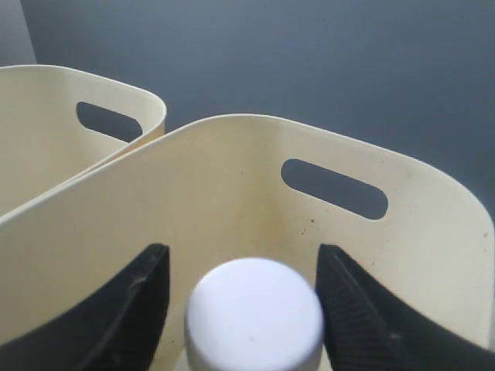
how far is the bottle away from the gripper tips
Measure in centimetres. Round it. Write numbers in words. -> two centimetres
